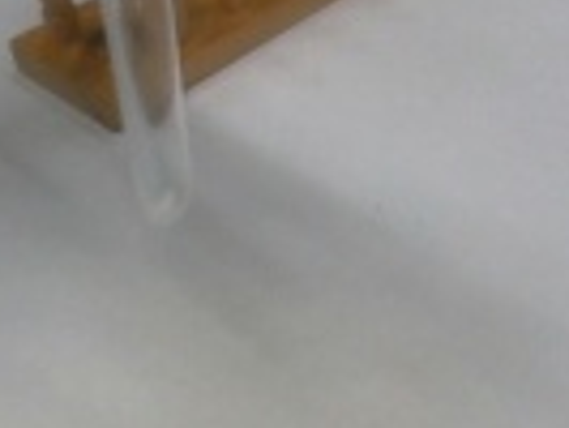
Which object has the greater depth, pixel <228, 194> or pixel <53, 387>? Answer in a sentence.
My answer is pixel <228, 194>.

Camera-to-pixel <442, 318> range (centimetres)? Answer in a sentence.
The camera is 28 cm from pixel <442, 318>.

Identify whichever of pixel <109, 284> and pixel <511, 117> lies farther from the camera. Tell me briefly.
pixel <511, 117>

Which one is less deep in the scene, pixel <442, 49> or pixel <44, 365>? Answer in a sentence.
Pixel <44, 365> is nearer the lens.

